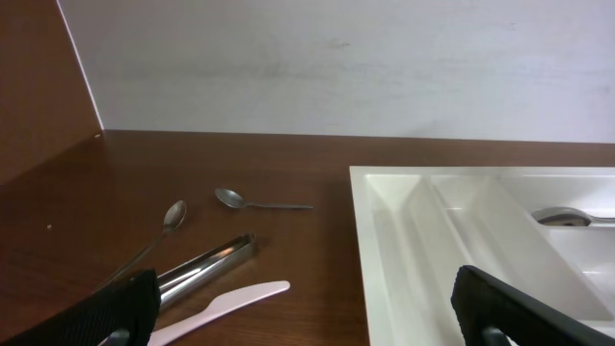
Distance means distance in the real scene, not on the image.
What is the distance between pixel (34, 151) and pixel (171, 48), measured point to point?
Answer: 12.0 inches
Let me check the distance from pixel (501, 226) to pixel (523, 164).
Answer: 8.2 inches
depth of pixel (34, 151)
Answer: 21.8 inches
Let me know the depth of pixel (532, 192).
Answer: 15.0 inches
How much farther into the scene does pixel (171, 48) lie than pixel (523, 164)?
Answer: 3.4 inches
